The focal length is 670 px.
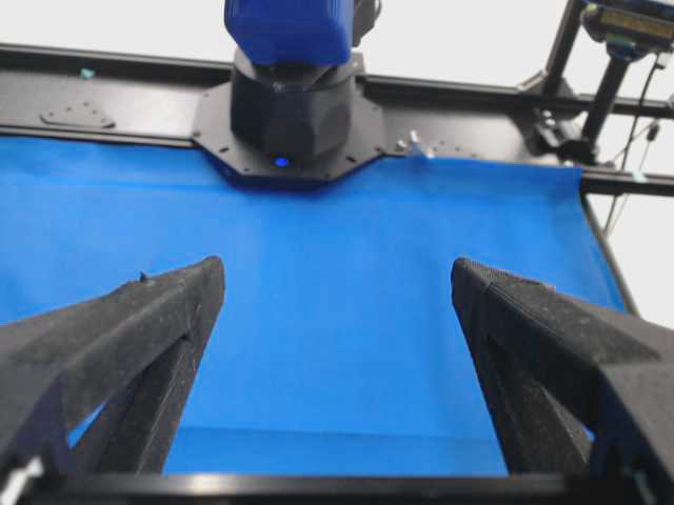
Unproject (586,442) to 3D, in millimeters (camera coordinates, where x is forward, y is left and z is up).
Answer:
(124, -48, -36)

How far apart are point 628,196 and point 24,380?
71.3cm

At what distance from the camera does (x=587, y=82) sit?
0.86m

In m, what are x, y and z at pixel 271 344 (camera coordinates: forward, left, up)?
(0.531, 0.044, -0.077)

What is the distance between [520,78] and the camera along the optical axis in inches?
34.33

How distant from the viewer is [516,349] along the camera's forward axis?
0.12 meters

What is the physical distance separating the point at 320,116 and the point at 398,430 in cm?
31.2

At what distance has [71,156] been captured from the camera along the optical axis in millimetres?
666

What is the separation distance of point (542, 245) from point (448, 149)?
166 millimetres

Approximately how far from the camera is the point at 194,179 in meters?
0.66

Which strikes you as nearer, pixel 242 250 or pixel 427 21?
pixel 242 250

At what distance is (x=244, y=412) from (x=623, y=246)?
40.6cm

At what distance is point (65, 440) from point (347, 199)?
1.895 ft

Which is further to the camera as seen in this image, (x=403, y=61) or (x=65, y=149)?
(x=403, y=61)

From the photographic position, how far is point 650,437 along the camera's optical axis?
8.8cm

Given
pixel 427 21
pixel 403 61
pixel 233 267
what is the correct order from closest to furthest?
pixel 233 267 < pixel 403 61 < pixel 427 21

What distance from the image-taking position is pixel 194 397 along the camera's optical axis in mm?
491

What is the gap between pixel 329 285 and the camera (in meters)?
0.58

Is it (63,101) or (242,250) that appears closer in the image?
(242,250)

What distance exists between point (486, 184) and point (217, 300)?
0.56 m

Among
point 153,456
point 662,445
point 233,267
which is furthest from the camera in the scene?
point 233,267

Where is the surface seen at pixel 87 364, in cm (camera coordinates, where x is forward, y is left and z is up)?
(9.6, 3.4, -1.7)

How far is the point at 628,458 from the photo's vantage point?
0.09m
